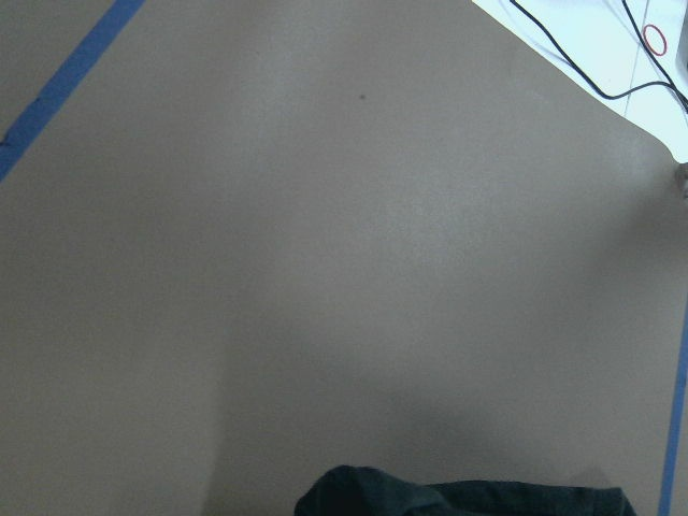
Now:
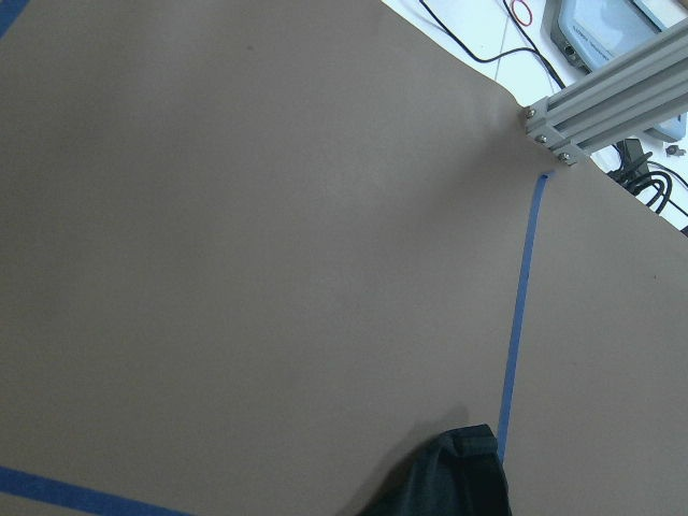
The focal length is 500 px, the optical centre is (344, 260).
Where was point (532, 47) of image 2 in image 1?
[667, 81]
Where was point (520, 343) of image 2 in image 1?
[680, 471]
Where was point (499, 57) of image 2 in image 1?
[629, 93]
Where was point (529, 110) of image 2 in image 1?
[687, 167]
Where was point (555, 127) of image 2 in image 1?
out of view
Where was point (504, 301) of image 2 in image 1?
[660, 414]
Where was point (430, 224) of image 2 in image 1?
[571, 314]
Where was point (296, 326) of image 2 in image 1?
[407, 456]
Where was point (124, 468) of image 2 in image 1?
out of view
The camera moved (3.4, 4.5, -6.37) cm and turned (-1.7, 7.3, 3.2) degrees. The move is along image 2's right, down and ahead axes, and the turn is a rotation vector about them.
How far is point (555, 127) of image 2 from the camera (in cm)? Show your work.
Match in image 1: out of view, so can't triangulate
Depth by eye ~ 45.2 cm
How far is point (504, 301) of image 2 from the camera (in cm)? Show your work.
Match in image 1: (660, 414)
Lens distortion: small
Corrected for the turn = (660, 414) rotated by (1.7, -7.3, -3.2) degrees = (582, 373)
Disparity in x = 582 - 504 = 78 px
Pixels from centre = 582 - 344 = 238 px
Depth = (focal length * move right - pixels from centre * move ahead) / disparity = (500 * 3.4 - 238 * (-6.37)) / 78 = (1700 - (-1516.06)) / 78 = 3216.06 / 78 = 41.2 cm
